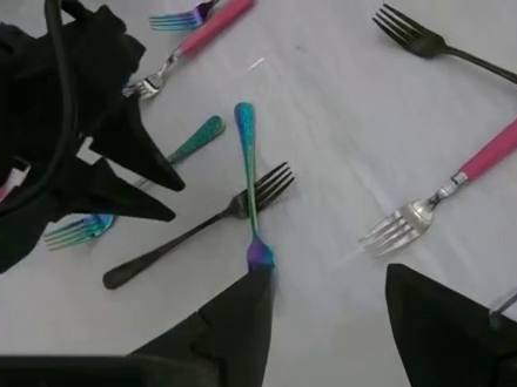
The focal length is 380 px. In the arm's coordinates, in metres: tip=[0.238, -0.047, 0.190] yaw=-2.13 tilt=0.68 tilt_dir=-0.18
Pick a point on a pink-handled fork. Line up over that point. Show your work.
Pink-handled fork: at (405, 223)
Spot straight below the gripper: (378, 302)
Error right in the image ≈ 0.024 m
Error up in the image ≈ 0.061 m
Image right, in the arm's axes = (cos(yaw), sin(yaw)) = (cos(-2.13), sin(-2.13)) = (-0.531, -0.848)
Image up, in the arm's axes = (-sin(yaw), cos(yaw)) = (0.848, -0.531)
Move = error right · image right + error up · image up = 0.024 · (-0.531, -0.848) + 0.061 · (0.848, -0.531) = (0.039, -0.053) m
Target = tip + move = (0.238, -0.047) + (0.039, -0.053) = (0.277, -0.100) m
Distance to move = √(0.039² + (-0.053)²) = 0.066 m
Lined up before moving (within 0.02 m)? 0.066 ≥ 0.02, so no
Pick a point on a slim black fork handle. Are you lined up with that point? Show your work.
Slim black fork handle: at (119, 276)
Spot straight below the gripper: (378, 302)
Error right in the image ≈ -0.237 m
Error up in the image ≈ 0.025 m
Image right, in the arm's axes = (cos(yaw), sin(yaw)) = (cos(-2.13), sin(-2.13)) = (-0.531, -0.848)
Image up, in the arm's axes = (-sin(yaw), cos(yaw)) = (0.848, -0.531)
Move = error right · image right + error up · image up = -0.237 · (-0.531, -0.848) + 0.025 · (0.848, -0.531) = (0.147, 0.188) m
Target = tip + move = (0.238, -0.047) + (0.147, 0.188) = (0.385, 0.141) m
Distance to move = √(0.147² + 0.188²) = 0.239 m
Lined up (within 0.02 m)? 0.239 ≥ 0.02, so no
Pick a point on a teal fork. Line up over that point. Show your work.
Teal fork: at (82, 230)
Spot straight below the gripper: (378, 302)
Error right in the image ≈ -0.283 m
Error up in the image ≈ 0.072 m
Image right, in the arm's axes = (cos(yaw), sin(yaw)) = (cos(-2.13), sin(-2.13)) = (-0.531, -0.848)
Image up, in the arm's axes = (-sin(yaw), cos(yaw)) = (0.848, -0.531)
Move = error right · image right + error up · image up = -0.283 · (-0.531, -0.848) + 0.072 · (0.848, -0.531) = (0.211, 0.202) m
Target = tip + move = (0.238, -0.047) + (0.211, 0.202) = (0.449, 0.155) m
Distance to move = √(0.211² + 0.202²) = 0.292 m
Lined up before moving (within 0.02 m)? 0.292 ≥ 0.02, so no
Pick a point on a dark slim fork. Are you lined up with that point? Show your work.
Dark slim fork: at (422, 41)
Spot straight below the gripper: (378, 302)
Error right in the image ≈ 0.051 m
Error up in the image ≈ 0.224 m
Image right, in the arm's axes = (cos(yaw), sin(yaw)) = (cos(-2.13), sin(-2.13)) = (-0.531, -0.848)
Image up, in the arm's axes = (-sin(yaw), cos(yaw)) = (0.848, -0.531)
Move = error right · image right + error up · image up = 0.051 · (-0.531, -0.848) + 0.224 · (0.848, -0.531) = (0.163, -0.162) m
Target = tip + move = (0.238, -0.047) + (0.163, -0.162) = (0.401, -0.209) m
Distance to move = √(0.163² + (-0.162)²) = 0.230 m
Lined up (within 0.02 m)? 0.230 ≥ 0.02, so no
